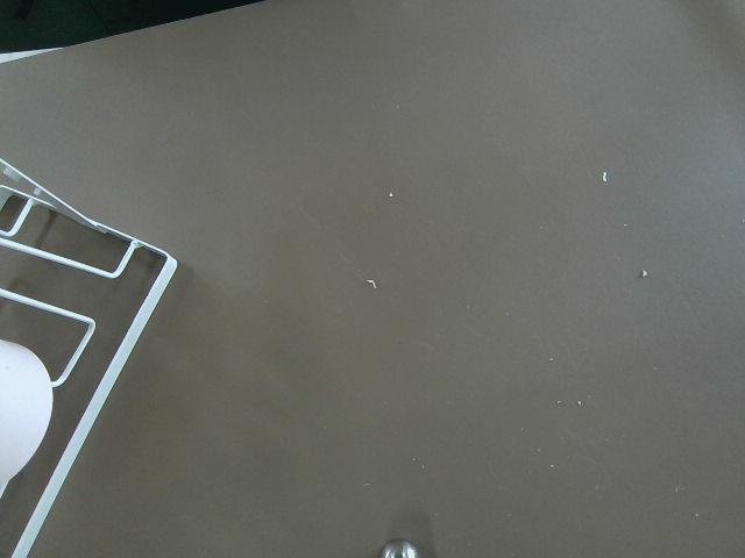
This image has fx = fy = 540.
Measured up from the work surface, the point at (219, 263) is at 0.0 centimetres.
